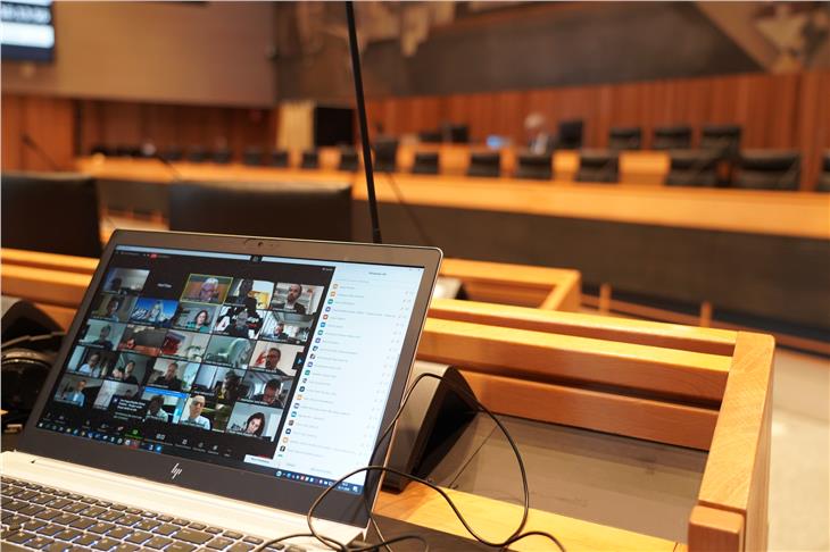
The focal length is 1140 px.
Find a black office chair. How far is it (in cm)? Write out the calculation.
Position in the image: (263, 209)
Edges: (169, 205), (349, 211)
Size in pixels = sqrt((349 - 169)^2 + (211 - 205)^2) = 180 px
True size: about 52.0 cm
Depth = focal length * true size / size in pixels = 1140 * 52.0 / 180 = 329.3 cm
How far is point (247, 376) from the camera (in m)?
2.598
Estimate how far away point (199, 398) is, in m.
2.610
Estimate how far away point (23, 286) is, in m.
3.138
